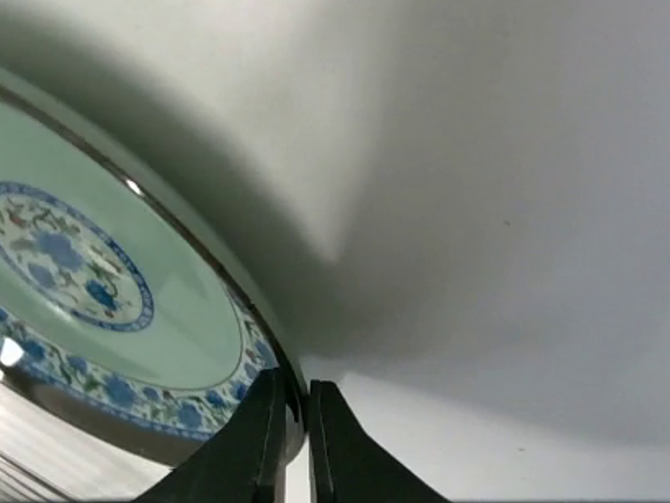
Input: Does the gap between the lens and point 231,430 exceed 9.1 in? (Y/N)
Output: N
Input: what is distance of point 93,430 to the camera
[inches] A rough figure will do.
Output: 8 in
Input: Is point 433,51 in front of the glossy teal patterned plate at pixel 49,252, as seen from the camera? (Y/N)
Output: Y
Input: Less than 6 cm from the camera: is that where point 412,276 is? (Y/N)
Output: N
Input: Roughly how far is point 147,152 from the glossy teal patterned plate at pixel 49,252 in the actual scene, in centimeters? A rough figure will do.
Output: 6 cm
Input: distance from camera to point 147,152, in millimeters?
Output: 128 mm
